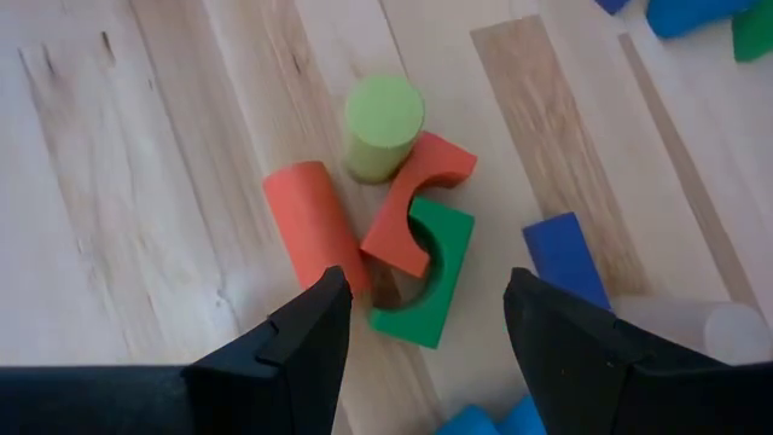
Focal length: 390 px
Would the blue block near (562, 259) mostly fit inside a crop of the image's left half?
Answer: no
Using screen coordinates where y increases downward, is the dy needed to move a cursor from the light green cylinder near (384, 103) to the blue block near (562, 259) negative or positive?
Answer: positive
